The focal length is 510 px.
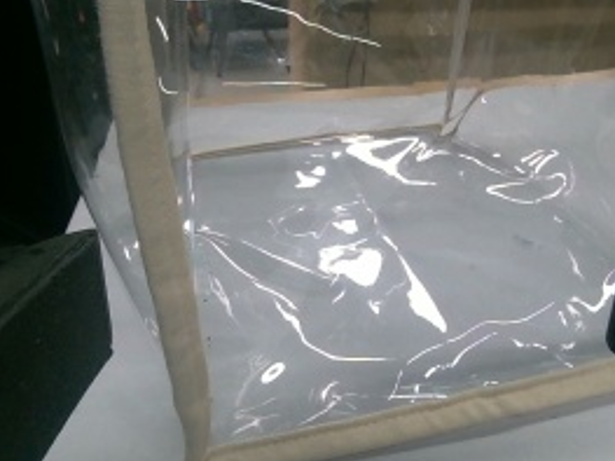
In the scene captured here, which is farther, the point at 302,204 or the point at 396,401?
the point at 302,204

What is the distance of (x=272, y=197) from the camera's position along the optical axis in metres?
0.299

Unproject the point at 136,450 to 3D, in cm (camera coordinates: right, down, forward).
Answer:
(-5.5, 7.0, 16.0)

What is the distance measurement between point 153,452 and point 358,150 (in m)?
0.248

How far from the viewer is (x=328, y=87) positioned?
0.485 m

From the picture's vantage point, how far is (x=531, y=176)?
0.328 m

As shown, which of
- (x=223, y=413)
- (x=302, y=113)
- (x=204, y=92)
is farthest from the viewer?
(x=204, y=92)

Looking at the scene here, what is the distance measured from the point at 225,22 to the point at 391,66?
163 millimetres

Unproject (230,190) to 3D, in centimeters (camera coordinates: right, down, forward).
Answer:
(-4.6, -2.4, 30.6)

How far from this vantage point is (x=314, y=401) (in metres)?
0.175

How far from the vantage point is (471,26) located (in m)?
0.490

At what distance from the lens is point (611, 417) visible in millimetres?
167

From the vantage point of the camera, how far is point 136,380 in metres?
0.185

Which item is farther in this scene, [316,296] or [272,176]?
[272,176]

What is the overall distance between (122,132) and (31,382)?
0.216 feet

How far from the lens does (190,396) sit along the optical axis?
14.0cm

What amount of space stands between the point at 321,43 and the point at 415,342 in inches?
14.40

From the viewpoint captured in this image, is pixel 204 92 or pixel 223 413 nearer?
pixel 223 413

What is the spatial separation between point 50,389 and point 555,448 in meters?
0.151

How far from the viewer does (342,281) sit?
0.232m

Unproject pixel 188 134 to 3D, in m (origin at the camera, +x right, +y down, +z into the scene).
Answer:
(-0.091, -0.073, 0.386)

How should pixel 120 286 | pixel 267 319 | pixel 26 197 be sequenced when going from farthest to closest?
pixel 26 197 → pixel 120 286 → pixel 267 319

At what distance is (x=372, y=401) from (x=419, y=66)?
1.319ft
